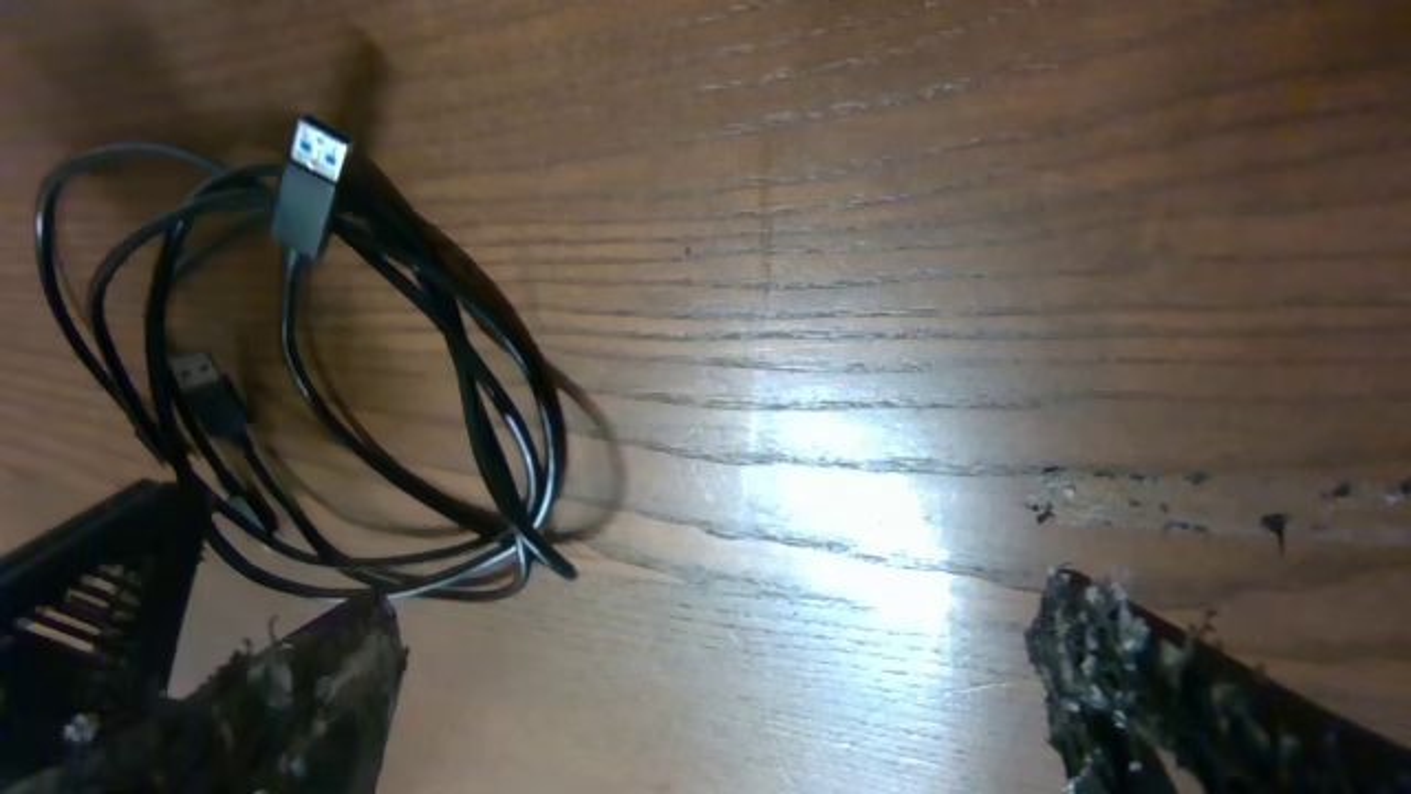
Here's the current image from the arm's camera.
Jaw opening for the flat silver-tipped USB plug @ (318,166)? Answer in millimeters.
15
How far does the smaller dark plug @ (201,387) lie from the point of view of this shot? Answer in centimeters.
26.6
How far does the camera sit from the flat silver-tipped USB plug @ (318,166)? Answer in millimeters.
181
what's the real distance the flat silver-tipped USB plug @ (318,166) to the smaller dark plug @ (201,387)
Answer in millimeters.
136
